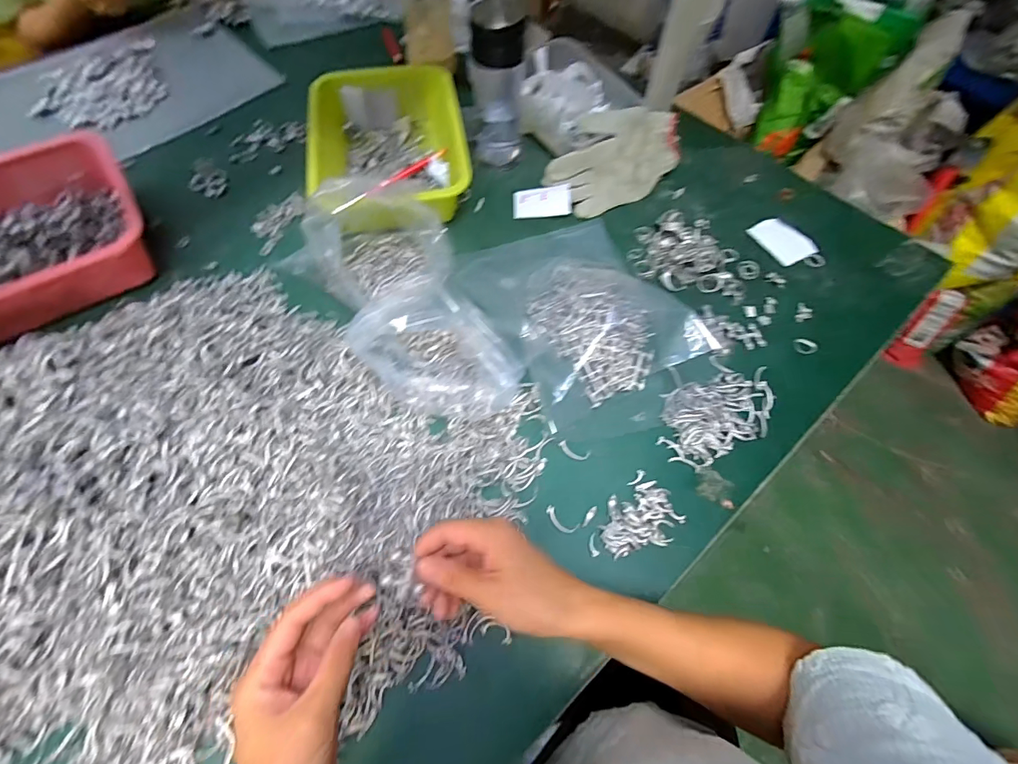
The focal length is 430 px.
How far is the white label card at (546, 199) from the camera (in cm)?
60.1
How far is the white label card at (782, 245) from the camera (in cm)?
57.9
